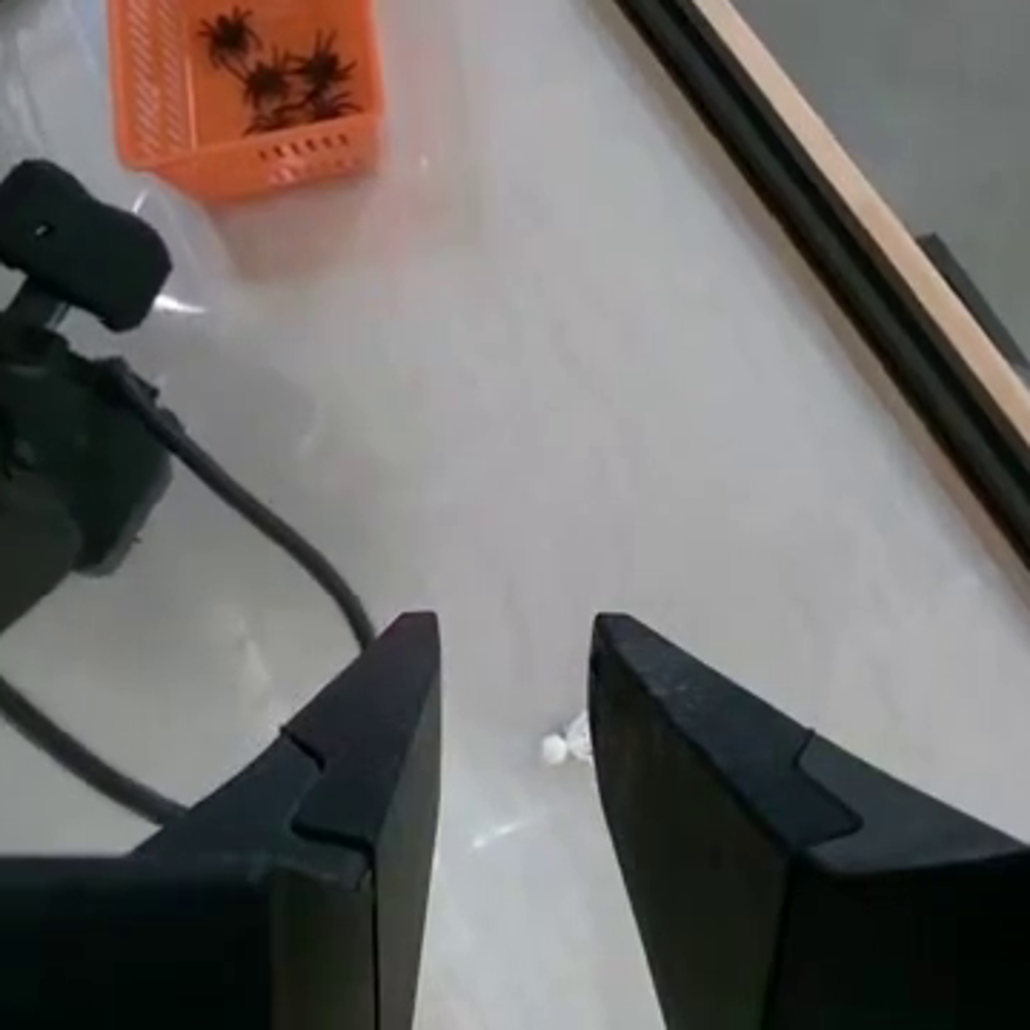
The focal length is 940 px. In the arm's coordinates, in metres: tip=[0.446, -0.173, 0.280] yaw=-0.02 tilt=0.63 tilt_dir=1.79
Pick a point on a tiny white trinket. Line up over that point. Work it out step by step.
Tiny white trinket: pixel (556, 751)
Where the gripper would land: (590, 733)
Gap right in the image ≈ -0.013 m
Gap up in the image ≈ -0.007 m
Image right, in the arm's axes = (cos(yaw), sin(yaw)) = (cos(-0.02), sin(-0.02)) = (1.000, -0.020)
Image up, in the arm's axes = (-sin(yaw), cos(yaw)) = (0.020, 1.000)
Move = gap right × image right + gap up × image up = -0.013 × (1.000, -0.020) + (-0.007) × (0.020, 1.000) = (-0.013, -0.007) m
Target = tip + move = (0.446, -0.173) + (-0.013, -0.007) = (0.433, -0.180) m
Length of the move = √((-0.013)² + (-0.007)²) = 0.015 m
Lined up before the move (within 0.02 m)? 0.015 < 0.02, so yes
